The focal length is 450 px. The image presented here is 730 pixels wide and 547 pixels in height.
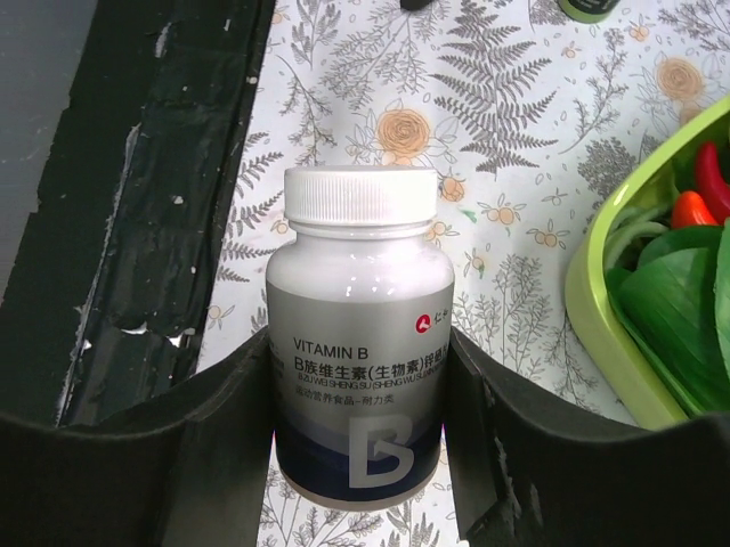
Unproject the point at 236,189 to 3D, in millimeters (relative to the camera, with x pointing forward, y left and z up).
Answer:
(316, 91, 63)

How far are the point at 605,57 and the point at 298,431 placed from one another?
15.58 inches

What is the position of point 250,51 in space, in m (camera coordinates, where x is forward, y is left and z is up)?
(0.344, 0.089, 0.176)

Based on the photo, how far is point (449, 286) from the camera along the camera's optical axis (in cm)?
11.3

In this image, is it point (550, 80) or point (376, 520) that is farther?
point (550, 80)

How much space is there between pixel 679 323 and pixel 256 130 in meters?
0.288

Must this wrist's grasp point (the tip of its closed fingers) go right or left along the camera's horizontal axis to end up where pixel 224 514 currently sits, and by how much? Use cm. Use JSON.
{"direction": "left", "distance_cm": 2.5}

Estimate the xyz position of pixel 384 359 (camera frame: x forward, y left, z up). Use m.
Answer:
(0.104, -0.005, -0.019)

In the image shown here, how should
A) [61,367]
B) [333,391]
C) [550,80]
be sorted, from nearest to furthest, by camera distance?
[333,391]
[61,367]
[550,80]

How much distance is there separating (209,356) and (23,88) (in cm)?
24.1

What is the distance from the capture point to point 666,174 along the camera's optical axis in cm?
29.9

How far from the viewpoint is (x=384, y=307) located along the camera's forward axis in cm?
10.1

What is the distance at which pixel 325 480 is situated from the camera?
0.115 meters

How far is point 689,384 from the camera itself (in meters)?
0.217

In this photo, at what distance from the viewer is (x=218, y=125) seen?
0.329m

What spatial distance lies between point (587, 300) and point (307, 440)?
0.191 metres

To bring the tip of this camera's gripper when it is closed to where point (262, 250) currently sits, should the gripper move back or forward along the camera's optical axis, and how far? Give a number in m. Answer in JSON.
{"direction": "forward", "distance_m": 0.159}

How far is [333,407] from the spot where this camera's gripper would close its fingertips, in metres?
0.044

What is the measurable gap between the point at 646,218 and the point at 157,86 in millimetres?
353

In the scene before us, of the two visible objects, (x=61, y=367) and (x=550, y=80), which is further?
(x=550, y=80)

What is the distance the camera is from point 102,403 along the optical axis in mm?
282

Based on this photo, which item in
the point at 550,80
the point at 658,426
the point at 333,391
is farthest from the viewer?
the point at 550,80

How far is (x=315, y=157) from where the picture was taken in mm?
326

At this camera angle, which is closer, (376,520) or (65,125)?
(376,520)

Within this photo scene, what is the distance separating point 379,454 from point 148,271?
24.8 centimetres

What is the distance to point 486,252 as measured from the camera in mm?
319

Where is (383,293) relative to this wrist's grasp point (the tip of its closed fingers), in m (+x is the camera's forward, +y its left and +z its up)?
(-0.049, -0.005, 0.016)
